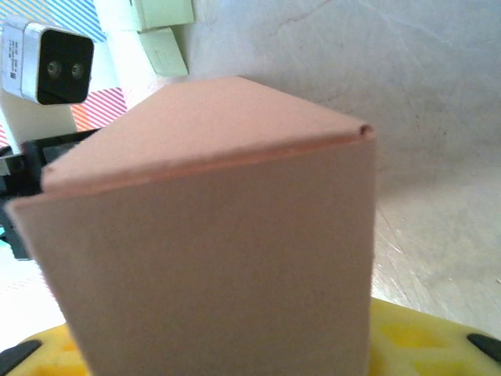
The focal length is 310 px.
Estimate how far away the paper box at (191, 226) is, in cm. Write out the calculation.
Physical size ≈ 5.6 cm
Edge pixels: (16, 226), (373, 226)
Size in pixels = 373 - 16 = 357 px
Depth = focal length · physical size / size in pixels = 310 · 5.6 / 357 = 4.9 cm
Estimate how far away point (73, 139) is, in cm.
19.8
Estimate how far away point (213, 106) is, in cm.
8.5
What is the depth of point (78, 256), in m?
0.047
